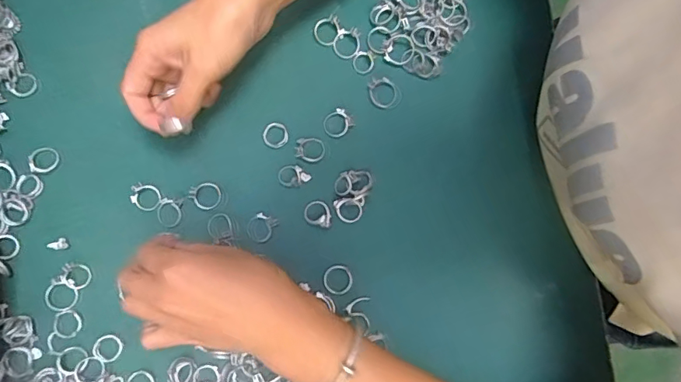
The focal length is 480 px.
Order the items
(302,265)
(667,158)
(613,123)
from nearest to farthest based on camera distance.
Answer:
(667,158) → (613,123) → (302,265)

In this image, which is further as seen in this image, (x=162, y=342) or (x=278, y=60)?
(x=278, y=60)

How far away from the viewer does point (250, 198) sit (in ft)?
1.228

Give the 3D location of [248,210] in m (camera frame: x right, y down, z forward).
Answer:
(-0.072, 0.015, 0.372)

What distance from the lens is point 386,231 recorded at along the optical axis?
36.8 cm

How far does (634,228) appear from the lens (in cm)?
23.9

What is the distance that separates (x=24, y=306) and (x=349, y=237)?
255mm

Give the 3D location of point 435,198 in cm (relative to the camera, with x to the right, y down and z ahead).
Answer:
(7.3, 0.6, 36.6)

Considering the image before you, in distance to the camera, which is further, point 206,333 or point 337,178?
point 337,178

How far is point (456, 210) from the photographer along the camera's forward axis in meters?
0.365

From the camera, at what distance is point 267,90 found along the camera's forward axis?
1.285 ft

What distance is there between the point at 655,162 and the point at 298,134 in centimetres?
24.2

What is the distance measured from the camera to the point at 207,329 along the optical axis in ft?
0.943

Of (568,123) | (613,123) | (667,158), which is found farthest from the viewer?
(568,123)

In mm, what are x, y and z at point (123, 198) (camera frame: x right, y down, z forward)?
(-172, 6, 378)

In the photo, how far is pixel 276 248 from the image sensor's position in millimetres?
366

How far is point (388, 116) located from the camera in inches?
15.02

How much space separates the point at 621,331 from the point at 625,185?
263 millimetres

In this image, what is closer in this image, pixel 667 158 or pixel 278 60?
pixel 667 158

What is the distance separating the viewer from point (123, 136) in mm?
391

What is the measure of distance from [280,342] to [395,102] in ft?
0.677

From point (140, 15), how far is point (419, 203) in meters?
0.288

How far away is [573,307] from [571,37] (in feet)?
0.649
